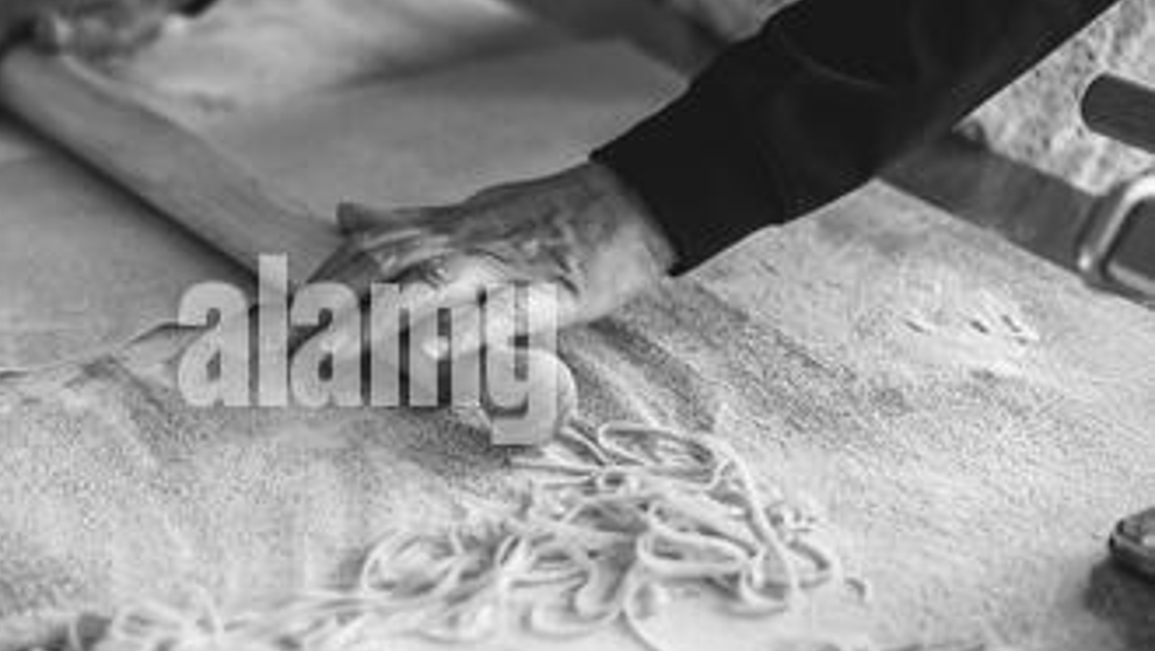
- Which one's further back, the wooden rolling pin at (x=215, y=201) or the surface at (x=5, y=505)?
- The wooden rolling pin at (x=215, y=201)
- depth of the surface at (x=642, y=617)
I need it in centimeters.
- 108.7 centimeters
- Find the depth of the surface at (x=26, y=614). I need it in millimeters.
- 1088 millimeters
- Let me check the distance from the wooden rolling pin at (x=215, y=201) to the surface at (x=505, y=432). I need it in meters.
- 0.218 meters
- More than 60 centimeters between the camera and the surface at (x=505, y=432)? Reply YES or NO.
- YES
